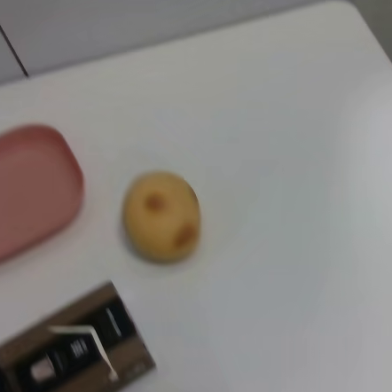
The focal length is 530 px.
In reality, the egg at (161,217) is 2.3 in wide.
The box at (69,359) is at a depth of 13.5 in.
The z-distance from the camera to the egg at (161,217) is 15.3 in.
